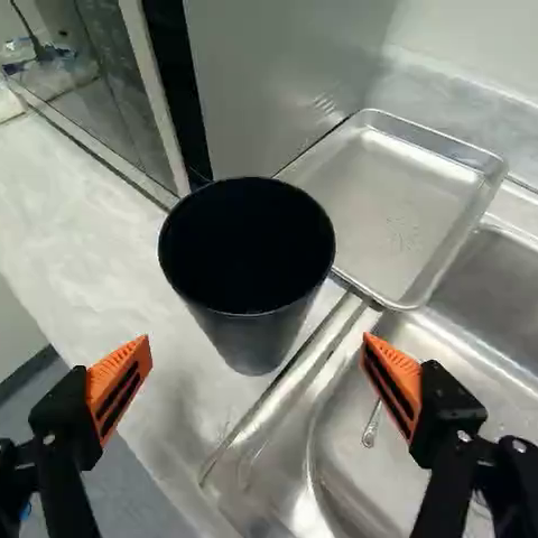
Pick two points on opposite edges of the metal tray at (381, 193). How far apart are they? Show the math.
Physical span ~ 23.5 cm
Opposite edges: (312, 148), (460, 244)
Span in pixels = sqrt((460 - 312)**2 + (244 - 148)**2) = 176 px
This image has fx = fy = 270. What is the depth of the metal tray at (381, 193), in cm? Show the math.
Depth = focal length * physical span / span in pixels = 270 * 23.5 / 176 = 36.1 cm
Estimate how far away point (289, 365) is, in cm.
26.2
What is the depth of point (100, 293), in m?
0.308
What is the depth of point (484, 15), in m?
0.325
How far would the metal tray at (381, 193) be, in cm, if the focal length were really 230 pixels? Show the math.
Depth = focal length * physical span / span in pixels = 230 * 23.5 / 176 = 30.7 cm
